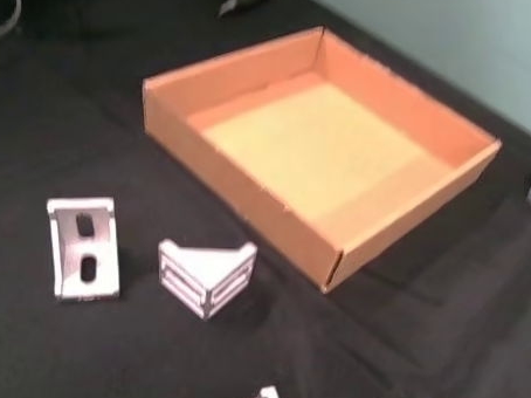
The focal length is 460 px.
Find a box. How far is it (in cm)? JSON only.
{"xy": [240, 207], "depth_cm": 31.8}
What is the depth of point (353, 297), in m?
0.296
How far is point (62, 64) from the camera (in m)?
0.402
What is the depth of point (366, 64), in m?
0.416
